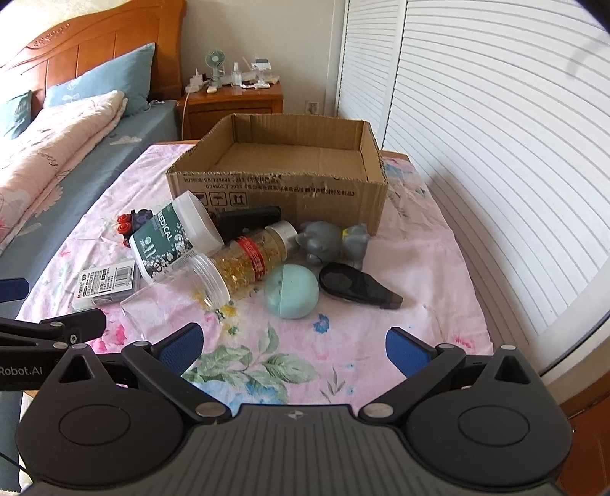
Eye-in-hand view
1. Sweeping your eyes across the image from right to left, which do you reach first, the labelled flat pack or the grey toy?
The grey toy.
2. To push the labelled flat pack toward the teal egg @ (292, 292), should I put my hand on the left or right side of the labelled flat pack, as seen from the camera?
Left.
